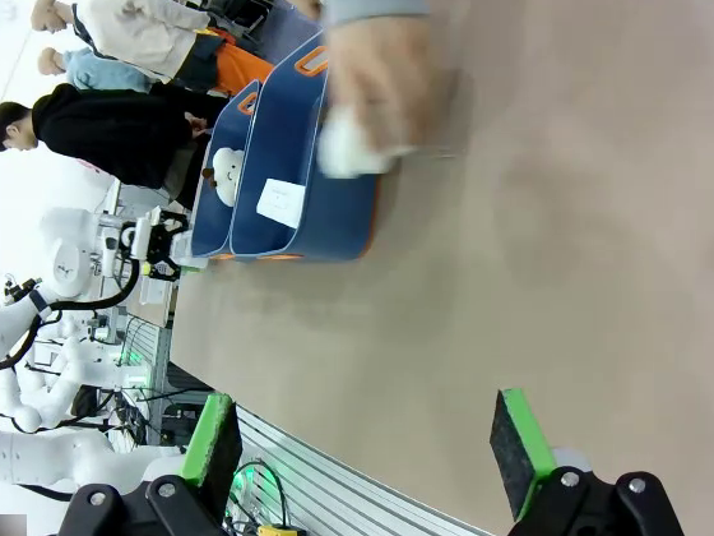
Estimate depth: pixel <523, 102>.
Around 14.9 inches

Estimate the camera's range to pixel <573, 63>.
Around 13.4 inches

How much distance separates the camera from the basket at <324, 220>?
Around 18.9 inches

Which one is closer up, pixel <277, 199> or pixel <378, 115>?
Pixel <378, 115>

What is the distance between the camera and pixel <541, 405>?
Around 12.4 inches

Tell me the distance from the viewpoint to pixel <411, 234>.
Around 18.6 inches

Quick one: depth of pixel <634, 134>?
Around 11.3 inches

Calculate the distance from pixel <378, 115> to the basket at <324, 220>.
Around 5.8 inches

